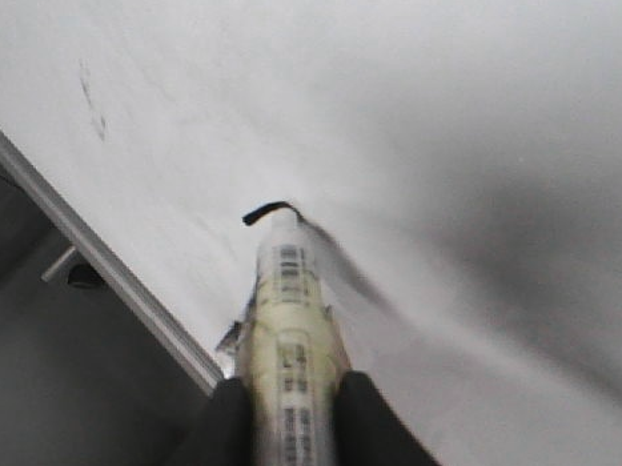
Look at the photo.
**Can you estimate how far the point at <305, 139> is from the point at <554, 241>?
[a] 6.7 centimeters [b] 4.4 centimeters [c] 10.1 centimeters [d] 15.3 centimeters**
[a]

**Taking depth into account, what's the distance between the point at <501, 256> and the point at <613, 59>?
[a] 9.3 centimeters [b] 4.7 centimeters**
[b]

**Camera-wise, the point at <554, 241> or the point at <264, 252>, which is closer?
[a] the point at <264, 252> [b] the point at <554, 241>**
[b]

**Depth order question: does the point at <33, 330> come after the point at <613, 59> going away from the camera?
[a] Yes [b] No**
[a]

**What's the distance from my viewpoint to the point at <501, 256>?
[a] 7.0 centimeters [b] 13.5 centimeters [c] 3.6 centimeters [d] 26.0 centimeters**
[b]

